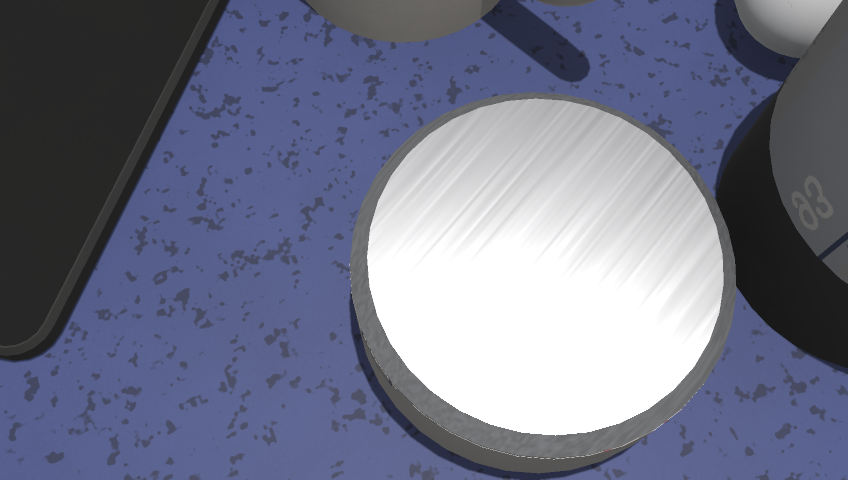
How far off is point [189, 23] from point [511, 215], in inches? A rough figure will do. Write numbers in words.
Four inches
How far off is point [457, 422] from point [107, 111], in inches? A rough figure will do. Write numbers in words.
Five inches
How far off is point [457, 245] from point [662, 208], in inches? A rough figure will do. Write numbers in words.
Two inches
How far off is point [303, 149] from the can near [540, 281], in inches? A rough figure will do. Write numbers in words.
Three inches
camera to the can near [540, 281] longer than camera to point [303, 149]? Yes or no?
No
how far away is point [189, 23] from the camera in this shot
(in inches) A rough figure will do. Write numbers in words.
Ten inches
